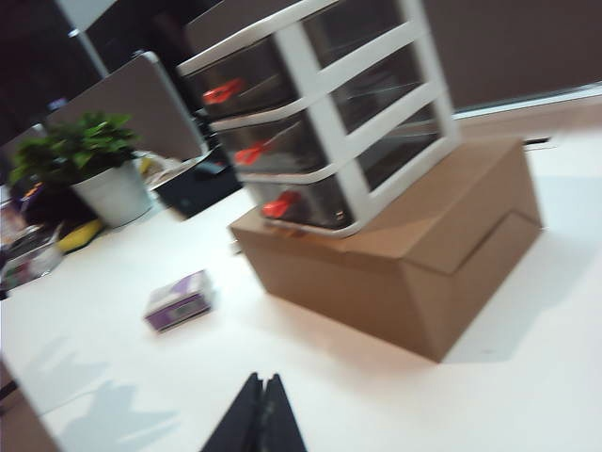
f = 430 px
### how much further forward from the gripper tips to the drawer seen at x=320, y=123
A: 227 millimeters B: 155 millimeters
A: 227 millimeters

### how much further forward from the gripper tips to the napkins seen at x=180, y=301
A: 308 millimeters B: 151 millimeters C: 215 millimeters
A: 308 millimeters

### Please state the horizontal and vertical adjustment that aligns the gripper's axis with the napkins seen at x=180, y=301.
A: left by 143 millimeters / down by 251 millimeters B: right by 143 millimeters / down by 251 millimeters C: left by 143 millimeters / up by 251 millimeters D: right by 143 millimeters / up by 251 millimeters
A: left by 143 millimeters / down by 251 millimeters

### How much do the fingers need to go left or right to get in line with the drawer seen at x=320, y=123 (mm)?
right by 14 millimeters

